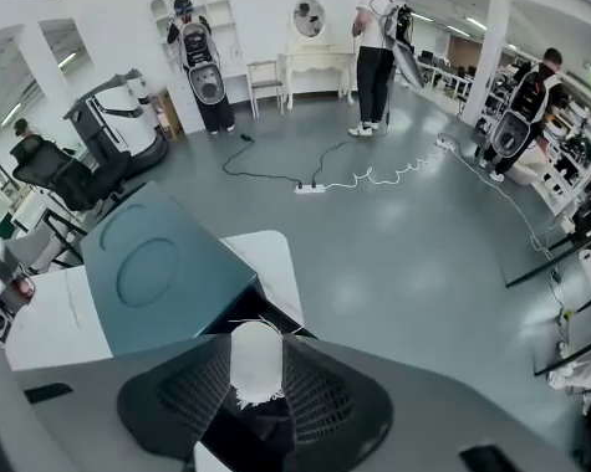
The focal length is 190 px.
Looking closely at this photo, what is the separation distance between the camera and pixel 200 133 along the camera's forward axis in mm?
2099

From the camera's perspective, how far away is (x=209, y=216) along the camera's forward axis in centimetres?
125.8

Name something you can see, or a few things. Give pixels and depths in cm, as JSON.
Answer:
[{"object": "lid", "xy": [157, 267], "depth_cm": 15.7}]

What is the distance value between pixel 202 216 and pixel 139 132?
133.0 cm

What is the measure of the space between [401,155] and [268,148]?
1296mm

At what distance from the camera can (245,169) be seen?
157.5 cm

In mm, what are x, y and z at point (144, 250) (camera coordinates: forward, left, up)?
(167, 165, -15)

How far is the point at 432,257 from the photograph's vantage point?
110.0 cm

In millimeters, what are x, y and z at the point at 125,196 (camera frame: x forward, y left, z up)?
(1212, 1446, 367)

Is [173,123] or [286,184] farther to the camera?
[173,123]

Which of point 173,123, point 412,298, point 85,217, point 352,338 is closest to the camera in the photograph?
point 352,338

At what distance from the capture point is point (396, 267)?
1057mm

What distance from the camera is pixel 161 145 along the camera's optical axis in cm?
172.2

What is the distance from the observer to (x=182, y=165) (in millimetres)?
1678

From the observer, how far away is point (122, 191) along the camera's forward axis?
1127mm

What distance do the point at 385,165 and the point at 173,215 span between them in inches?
70.62

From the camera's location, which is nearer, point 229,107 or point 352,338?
point 352,338

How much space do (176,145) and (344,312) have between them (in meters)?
2.534
